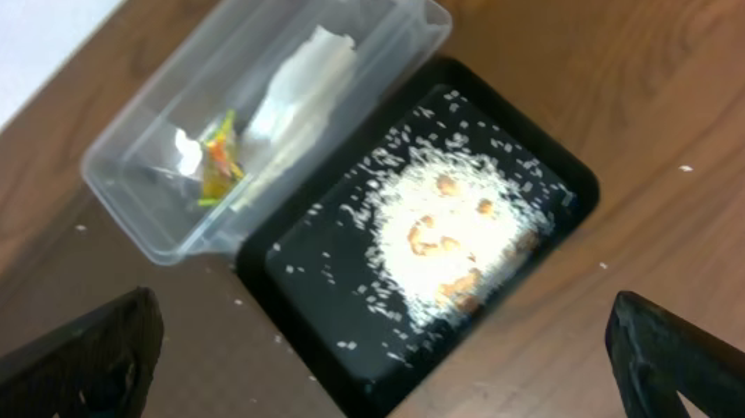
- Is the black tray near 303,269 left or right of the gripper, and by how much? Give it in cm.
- Left 7.1 cm.
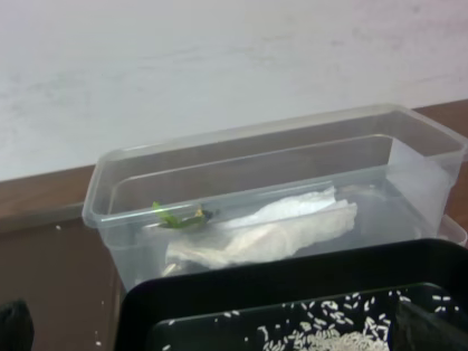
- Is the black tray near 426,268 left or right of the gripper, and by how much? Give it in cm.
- Right 18.1 cm.
